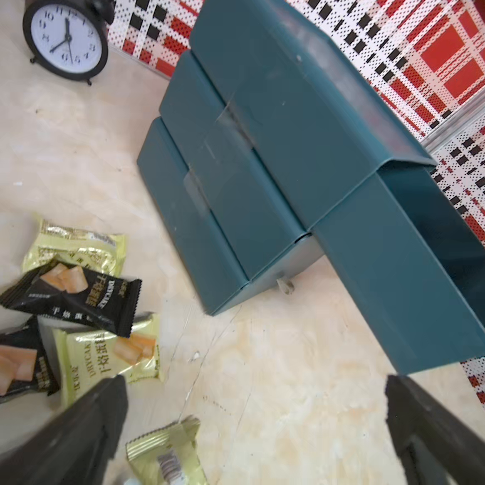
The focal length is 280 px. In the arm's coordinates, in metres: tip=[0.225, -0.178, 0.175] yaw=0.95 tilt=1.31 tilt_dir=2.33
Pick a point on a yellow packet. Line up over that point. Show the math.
Yellow packet: pixel (165, 449)
Where the gripper would land: (111, 462)
Error right in the picture: about 0.032 m
Error up in the picture: about 0.008 m
Picture right, in the arm's axes = (cos(yaw), sin(yaw)) = (cos(0.95), sin(0.95)) = (0.582, 0.813)
Picture up, in the arm's axes = (-sin(yaw), cos(yaw)) = (-0.813, 0.582)
Move = error right * picture right + error up * picture up = 0.032 * (0.582, 0.813) + 0.008 * (-0.813, 0.582) = (0.012, 0.031) m
Goal = tip + move = (0.225, -0.178) + (0.012, 0.031) = (0.237, -0.147) m
Length of the move = sqrt(0.012^2 + 0.031^2) = 0.033 m
Already lined up (within 0.02 m)? 0.033 >= 0.02, so no
